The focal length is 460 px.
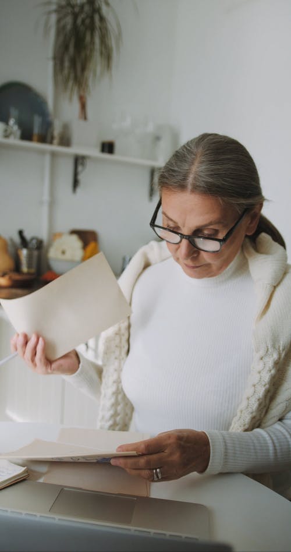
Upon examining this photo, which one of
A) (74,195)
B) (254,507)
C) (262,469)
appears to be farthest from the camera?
(74,195)

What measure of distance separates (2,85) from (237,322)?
187cm

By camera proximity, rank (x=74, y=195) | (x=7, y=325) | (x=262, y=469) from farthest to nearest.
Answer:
1. (x=74, y=195)
2. (x=7, y=325)
3. (x=262, y=469)

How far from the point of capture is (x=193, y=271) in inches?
42.3

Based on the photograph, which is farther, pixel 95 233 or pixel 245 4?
pixel 95 233

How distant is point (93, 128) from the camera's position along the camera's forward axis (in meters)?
2.45

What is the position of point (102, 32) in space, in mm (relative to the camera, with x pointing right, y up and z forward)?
(-218, 1244, 2336)

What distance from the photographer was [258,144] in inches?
84.1

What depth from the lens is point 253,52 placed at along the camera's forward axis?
7.04ft

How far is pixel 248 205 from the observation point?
101 cm

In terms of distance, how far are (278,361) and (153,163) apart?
1878 millimetres

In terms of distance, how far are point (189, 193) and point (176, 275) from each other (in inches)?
11.5

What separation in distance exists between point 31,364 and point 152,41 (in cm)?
229

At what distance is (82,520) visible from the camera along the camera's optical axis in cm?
59

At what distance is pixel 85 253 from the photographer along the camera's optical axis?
2535mm

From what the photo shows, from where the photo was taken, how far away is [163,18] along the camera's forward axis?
269 cm

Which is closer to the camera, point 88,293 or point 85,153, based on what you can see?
point 88,293

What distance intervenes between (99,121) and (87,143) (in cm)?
22

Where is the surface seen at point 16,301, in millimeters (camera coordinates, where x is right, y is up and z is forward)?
(-280, -55, 988)

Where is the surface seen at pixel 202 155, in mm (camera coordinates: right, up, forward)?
(124, 262, 998)

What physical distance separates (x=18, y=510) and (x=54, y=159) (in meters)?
2.12

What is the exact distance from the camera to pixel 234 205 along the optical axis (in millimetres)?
986

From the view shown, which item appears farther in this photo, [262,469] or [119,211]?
[119,211]
